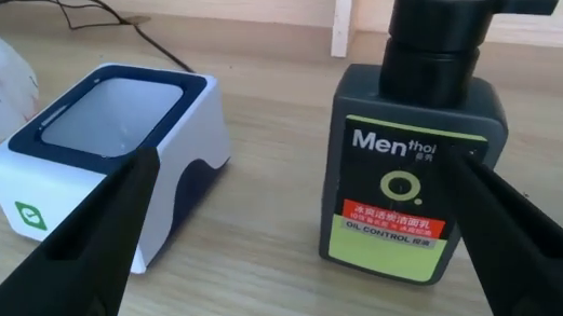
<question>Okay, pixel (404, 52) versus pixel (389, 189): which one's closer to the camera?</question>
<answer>It's pixel (404, 52).</answer>
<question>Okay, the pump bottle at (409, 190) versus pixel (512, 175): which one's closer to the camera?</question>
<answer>It's the pump bottle at (409, 190).</answer>
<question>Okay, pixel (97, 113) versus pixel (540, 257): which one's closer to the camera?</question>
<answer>It's pixel (540, 257).</answer>
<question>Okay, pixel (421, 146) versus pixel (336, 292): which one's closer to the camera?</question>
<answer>It's pixel (421, 146).</answer>
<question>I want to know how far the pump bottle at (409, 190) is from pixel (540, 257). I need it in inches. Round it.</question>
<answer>Around 3 in, point to point.</answer>
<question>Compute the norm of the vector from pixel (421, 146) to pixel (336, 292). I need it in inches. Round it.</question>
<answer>They're about 4 in apart.</answer>
